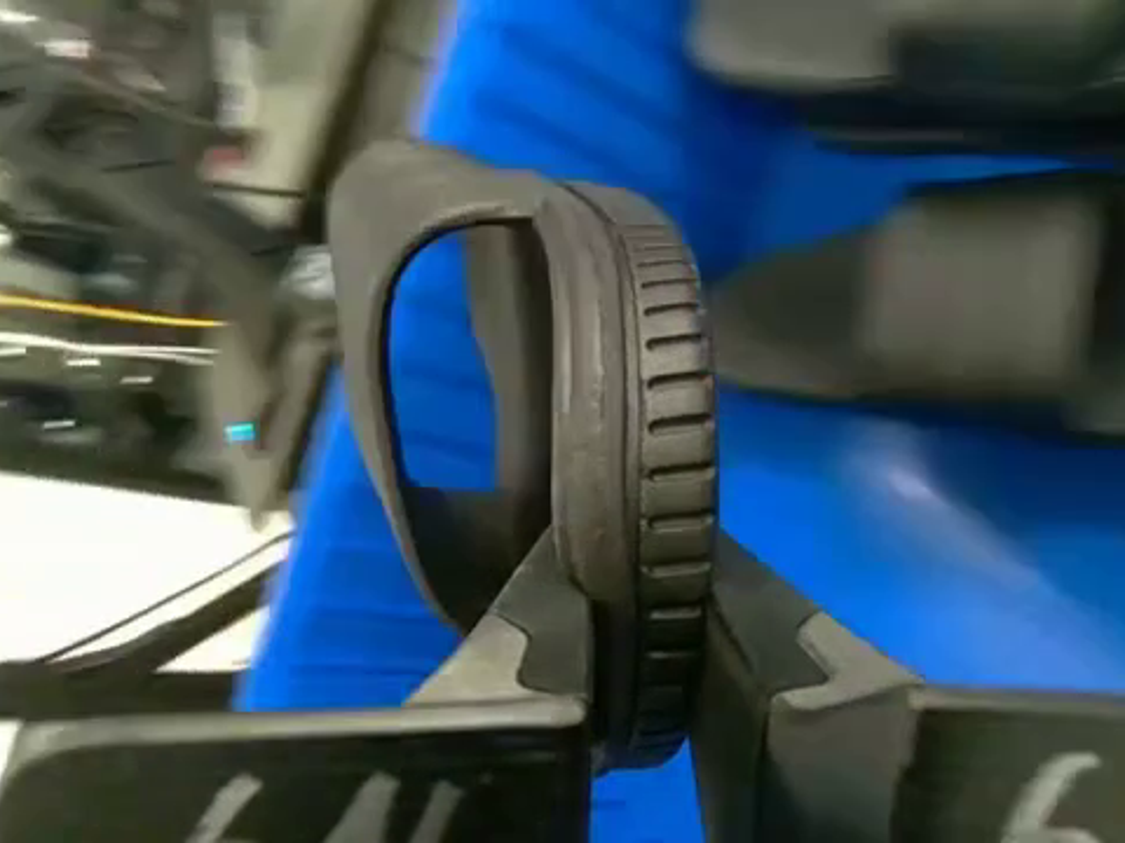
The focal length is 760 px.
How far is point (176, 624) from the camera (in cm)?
59.9
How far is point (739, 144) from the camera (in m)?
0.42
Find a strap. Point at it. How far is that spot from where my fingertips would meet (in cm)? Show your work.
Where the fingertips would meet: pixel (638, 551), depth ≈ 10.9 cm
Strap: pixel (985, 256), depth ≈ 27.5 cm
Ahead = object depth − fingertip depth = 27.5 − 10.9 = 16.6 cm
Right of the fingertips ≈ 14.3 cm
Down from the fingertips ≈ -7.9 cm
Distance = √(ahead² + right² + down²) = √(16.6² + 14.3² + (-7.9)²) = 23.3 cm
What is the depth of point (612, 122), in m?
0.38
